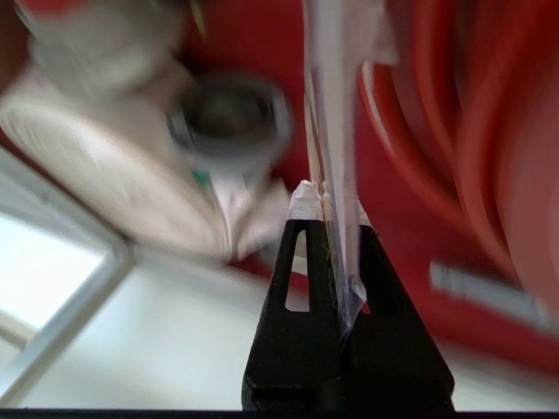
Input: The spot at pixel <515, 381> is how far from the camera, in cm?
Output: Somewhere near 34.7 cm.
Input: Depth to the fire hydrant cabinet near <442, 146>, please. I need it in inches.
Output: It's 9.3 in away.
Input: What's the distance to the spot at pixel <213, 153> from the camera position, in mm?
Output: Approximately 310 mm.
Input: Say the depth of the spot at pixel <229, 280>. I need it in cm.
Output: It's 46.9 cm away.
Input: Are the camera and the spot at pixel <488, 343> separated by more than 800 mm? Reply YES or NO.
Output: NO
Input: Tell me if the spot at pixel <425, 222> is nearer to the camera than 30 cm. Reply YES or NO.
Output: NO
